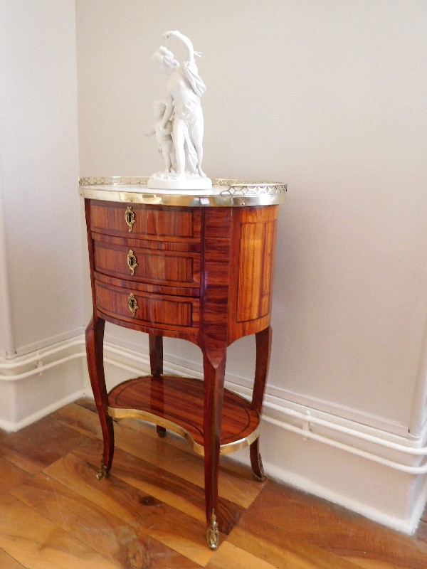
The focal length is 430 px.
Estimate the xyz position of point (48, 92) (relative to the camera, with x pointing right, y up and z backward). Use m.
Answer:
(-0.64, 0.75, -1.68)

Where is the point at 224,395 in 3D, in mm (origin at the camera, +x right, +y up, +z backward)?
(37, -376, -1464)

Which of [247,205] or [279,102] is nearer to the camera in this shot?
[247,205]

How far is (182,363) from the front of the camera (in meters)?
1.68

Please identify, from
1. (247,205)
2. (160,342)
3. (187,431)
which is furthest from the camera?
(160,342)

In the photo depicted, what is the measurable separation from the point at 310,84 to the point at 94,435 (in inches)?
57.4

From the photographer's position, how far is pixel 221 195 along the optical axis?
1.01 meters

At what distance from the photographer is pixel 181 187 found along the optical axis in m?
1.17

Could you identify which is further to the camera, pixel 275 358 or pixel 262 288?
pixel 275 358

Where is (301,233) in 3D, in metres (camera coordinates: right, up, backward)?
(0.28, 0.16, -1.36)

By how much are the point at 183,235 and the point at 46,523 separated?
0.94 metres

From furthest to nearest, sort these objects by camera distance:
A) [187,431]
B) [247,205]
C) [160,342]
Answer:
[160,342] → [187,431] → [247,205]

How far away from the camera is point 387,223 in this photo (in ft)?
3.97

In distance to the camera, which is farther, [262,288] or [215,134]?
[215,134]

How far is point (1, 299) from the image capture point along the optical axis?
164 cm

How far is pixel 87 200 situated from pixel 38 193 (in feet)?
1.88

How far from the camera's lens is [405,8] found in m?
1.09

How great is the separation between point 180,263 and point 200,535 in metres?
0.79

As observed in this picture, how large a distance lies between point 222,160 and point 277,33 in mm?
407

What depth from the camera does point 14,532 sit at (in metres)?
1.23

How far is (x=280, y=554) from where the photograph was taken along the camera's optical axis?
1.18 metres

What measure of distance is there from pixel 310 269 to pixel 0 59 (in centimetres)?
128

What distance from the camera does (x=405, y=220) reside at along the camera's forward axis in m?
1.18
